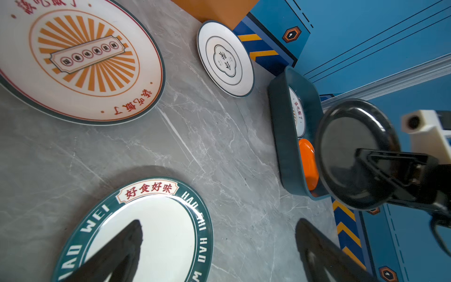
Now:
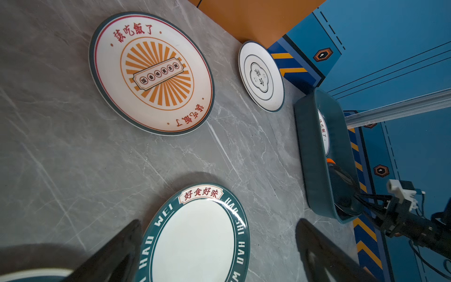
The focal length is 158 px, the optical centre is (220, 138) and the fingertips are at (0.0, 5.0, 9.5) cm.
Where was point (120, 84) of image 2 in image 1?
[29, 66]
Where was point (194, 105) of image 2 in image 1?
[139, 90]
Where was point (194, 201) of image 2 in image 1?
[141, 199]
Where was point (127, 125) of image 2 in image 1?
[43, 115]
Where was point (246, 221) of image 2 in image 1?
[208, 216]
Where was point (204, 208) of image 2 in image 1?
[155, 205]
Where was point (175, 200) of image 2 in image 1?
[111, 199]
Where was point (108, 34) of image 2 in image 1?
out of view
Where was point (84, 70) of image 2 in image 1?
out of view
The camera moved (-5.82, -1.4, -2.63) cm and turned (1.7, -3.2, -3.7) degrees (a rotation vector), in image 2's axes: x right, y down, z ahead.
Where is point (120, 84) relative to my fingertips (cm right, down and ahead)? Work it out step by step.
In image 1: (29, 66)
Lens distortion: small
Without the rotation = (29, 66) rotated by (-1.7, 3.2, 3.7) degrees = (56, 65)
Disparity in x = 56 − 120 = -64 px
Pixels from centre = 56 − 220 = -164 px
Depth = (focal length × move right − pixels from centre × move ahead) / disparity = (158 × (-5.82) − (-164) × (-2.63)) / (-64) = (-919.56 − 431.32) / (-64) = -1350.88 / (-64) = 21.1 cm
Right of the camera ≈ -13.3 cm
Down from the camera ≈ -6.8 cm
From the fingertips = (right, down, depth) − fingertips = (-13.3, -6.8, 21.1) − (0.0, 5.0, 9.5) = (-13.3, -11.8, 11.6) cm
Between the fingers? no
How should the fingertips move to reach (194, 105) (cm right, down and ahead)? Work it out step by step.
In image 1: (139, 90)
Lens distortion: small
Without the rotation = (139, 90) rotated by (-1.7, 3.2, 3.7) degrees = (153, 92)
Disparity in x = 153 − 194 = -41 px
Pixels from centre = 153 − 220 = -67 px
Depth = (focal length × move right − pixels from centre × move ahead) / disparity = (158 × (-5.82) − (-67) × (-2.63)) / (-41) = (-919.56 − 176.21) / (-41) = -1095.77 / (-41) = 26.7 cm
Right of the camera ≈ -4.5 cm
Down from the camera ≈ -5.2 cm
From the fingertips = (right, down, depth) − fingertips = (-4.5, -5.2, 26.7) − (0.0, 5.0, 9.5) = (-4.5, -10.2, 17.2) cm
Between the fingers? no
